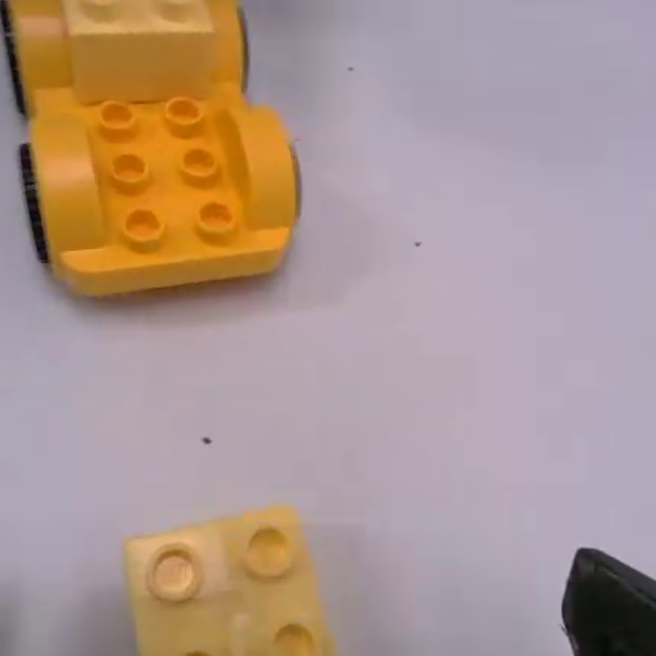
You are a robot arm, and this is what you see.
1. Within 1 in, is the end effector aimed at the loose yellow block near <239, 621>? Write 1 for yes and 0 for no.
1
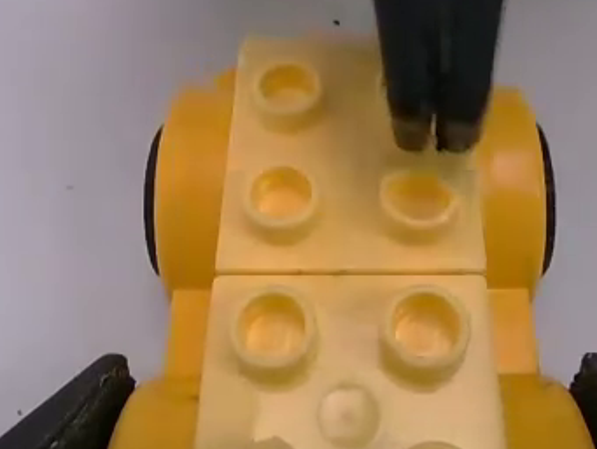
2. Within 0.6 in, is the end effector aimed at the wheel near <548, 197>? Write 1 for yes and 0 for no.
0
